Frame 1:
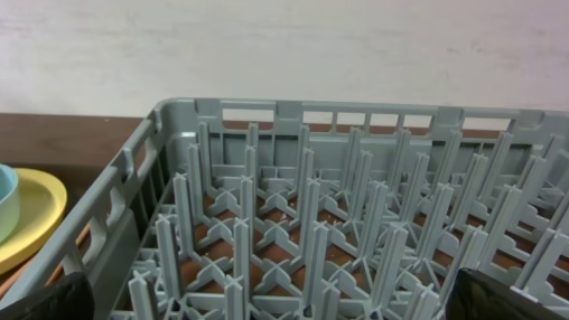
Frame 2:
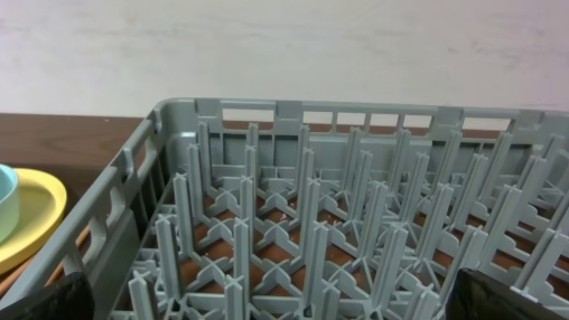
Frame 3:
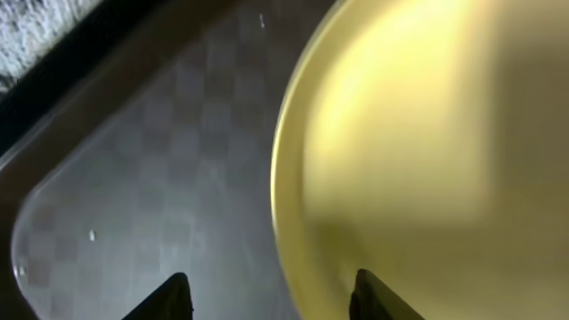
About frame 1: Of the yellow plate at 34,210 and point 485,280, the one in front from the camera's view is point 485,280.
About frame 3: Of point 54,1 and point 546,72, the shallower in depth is point 546,72.
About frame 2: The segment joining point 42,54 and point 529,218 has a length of 72.2 cm.
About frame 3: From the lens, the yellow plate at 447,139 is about 13.7 cm away.
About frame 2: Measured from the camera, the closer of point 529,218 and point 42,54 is point 529,218.
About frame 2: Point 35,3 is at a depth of 54.2 cm.
